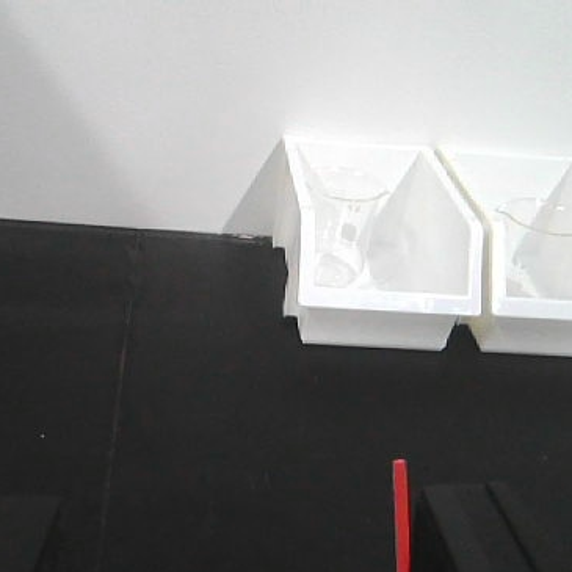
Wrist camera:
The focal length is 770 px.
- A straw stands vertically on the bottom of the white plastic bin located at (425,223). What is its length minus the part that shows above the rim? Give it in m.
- 0.106 m
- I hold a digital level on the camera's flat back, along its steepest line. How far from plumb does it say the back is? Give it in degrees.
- 30°
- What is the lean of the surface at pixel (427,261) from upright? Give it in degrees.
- 13°
